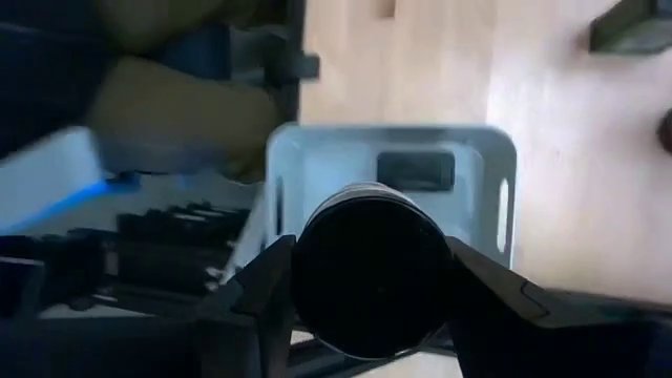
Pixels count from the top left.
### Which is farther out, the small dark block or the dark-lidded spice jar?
the small dark block

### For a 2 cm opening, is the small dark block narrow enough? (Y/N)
N

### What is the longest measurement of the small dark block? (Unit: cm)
about 5.7 cm

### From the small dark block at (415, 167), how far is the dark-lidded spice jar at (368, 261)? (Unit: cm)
about 17.9 cm

